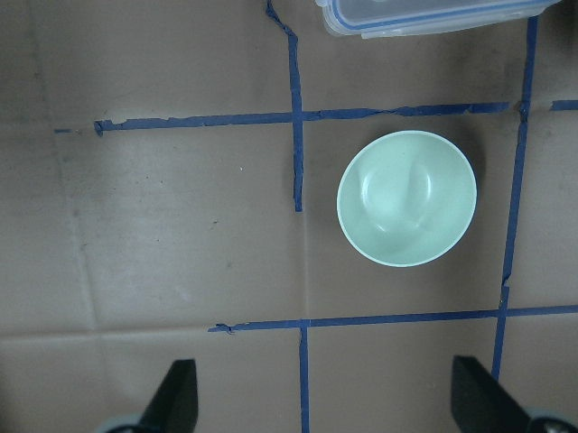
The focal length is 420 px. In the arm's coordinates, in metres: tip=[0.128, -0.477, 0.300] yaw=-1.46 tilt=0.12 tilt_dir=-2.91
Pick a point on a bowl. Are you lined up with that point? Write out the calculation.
Bowl: at (408, 193)
Where the gripper would land: (298, 211)
Offset right in the picture ≈ 0.119 m
Offset up in the picture ≈ 0.018 m
Picture right, in the arm's axes = (cos(yaw), sin(yaw)) = (cos(-1.46), sin(-1.46)) = (0.111, -0.994)
Picture up, in the arm's axes = (-sin(yaw), cos(yaw)) = (0.994, 0.111)
Move = offset right × picture right + offset up × picture up = 0.119 × (0.111, -0.994) + 0.018 × (0.994, 0.111) = (0.031, -0.116) m
Target = tip + move = (0.128, -0.477) + (0.031, -0.116) = (0.159, -0.593) m
Distance to move = √(0.031² + (-0.116)²) = 0.120 m
Lined up (within 0.02 m)? 0.120 ≥ 0.02, so no
